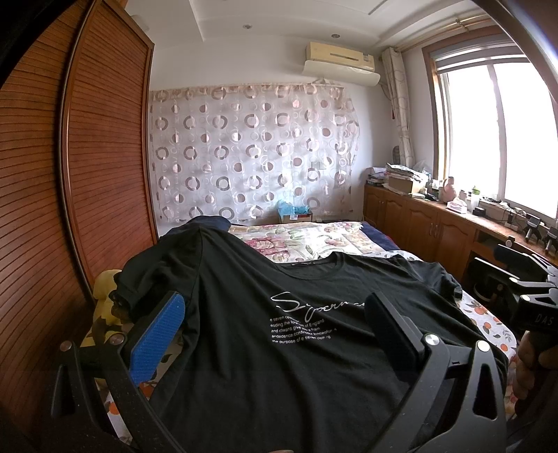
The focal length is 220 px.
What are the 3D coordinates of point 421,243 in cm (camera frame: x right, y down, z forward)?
(118.4, 6.7, 143.9)

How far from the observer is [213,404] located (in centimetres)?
16.9

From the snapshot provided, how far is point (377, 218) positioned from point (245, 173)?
1409 millimetres

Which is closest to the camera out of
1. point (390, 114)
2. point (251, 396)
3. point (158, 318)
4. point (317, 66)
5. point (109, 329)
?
point (158, 318)

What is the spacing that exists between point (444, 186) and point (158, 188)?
2.68 meters

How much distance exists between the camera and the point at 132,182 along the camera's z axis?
0.91 metres

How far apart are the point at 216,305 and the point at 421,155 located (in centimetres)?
230.1

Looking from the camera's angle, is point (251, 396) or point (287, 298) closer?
point (251, 396)

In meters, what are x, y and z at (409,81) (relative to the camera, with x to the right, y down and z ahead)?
(1.439, -1.627, 1.495)

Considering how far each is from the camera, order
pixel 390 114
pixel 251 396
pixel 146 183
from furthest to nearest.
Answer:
1. pixel 390 114
2. pixel 146 183
3. pixel 251 396

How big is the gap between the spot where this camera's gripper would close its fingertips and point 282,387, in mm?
156

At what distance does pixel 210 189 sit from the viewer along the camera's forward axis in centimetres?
202.4

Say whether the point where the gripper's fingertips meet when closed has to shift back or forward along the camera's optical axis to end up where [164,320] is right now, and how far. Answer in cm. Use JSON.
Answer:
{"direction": "back", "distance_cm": 4.4}

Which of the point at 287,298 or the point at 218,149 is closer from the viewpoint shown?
the point at 287,298

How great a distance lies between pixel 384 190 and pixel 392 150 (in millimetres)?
681

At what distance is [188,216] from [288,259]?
1.42 meters

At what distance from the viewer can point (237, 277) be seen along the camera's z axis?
36.1 cm

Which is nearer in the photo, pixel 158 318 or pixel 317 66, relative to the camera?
pixel 158 318

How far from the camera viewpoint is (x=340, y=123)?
197.0 centimetres

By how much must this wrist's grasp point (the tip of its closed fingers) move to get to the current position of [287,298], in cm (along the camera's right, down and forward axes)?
(2.4, 7.2, 22.2)

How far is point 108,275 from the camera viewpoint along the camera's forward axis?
18.47 inches

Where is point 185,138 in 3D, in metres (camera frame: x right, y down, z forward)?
(-0.854, -0.930, 1.824)

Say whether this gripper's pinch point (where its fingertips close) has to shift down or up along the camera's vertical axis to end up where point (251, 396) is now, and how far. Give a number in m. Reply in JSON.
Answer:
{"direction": "down", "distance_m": 0.142}

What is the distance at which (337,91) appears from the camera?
1.83 meters

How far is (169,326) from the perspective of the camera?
0.09 metres

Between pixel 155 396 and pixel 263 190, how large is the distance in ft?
6.68

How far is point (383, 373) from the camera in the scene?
8.12 inches
